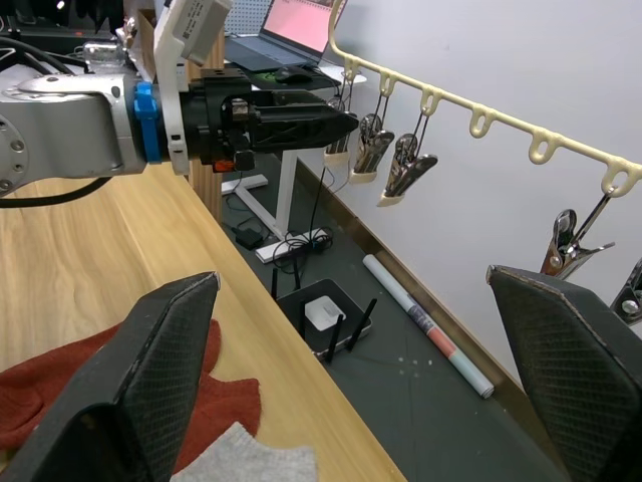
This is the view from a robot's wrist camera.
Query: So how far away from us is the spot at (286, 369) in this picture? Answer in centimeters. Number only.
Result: 37.2
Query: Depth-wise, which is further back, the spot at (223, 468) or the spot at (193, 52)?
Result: spot at (223, 468)
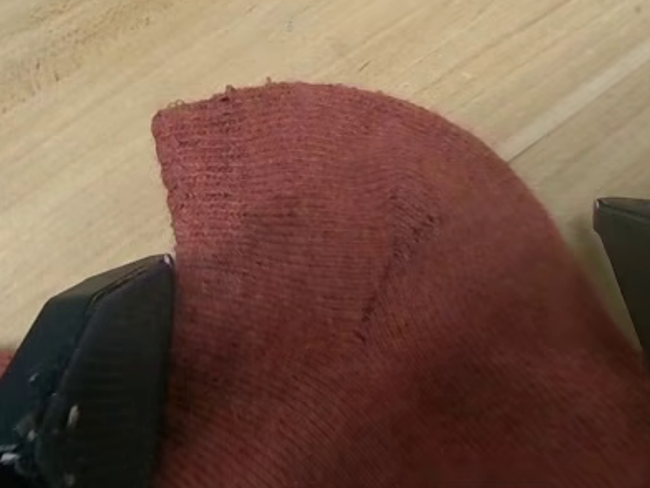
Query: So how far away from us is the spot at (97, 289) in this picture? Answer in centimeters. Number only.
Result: 8.1
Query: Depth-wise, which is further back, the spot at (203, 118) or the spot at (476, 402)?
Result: spot at (203, 118)
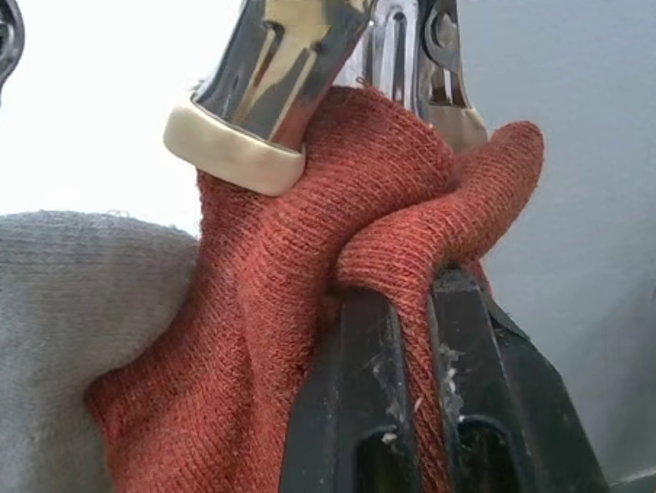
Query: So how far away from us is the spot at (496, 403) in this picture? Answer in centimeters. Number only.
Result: 6.4
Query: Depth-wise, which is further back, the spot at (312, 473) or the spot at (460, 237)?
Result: spot at (460, 237)
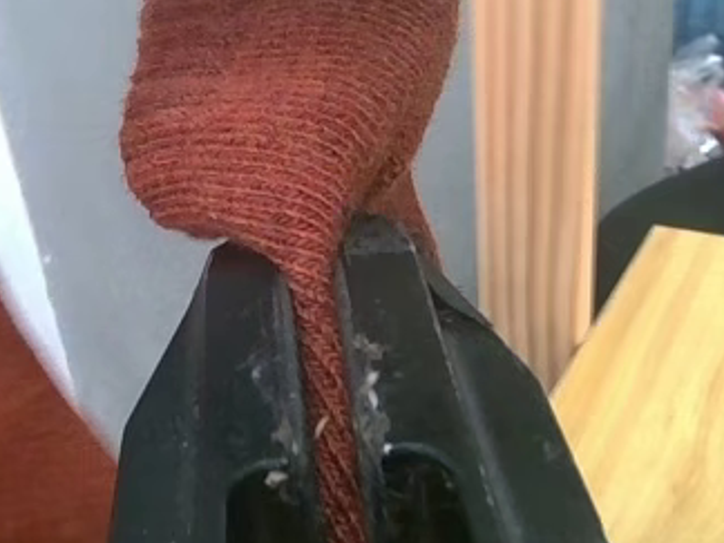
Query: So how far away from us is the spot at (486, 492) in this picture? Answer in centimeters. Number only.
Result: 6.4
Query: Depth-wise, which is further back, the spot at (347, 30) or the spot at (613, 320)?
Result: spot at (613, 320)
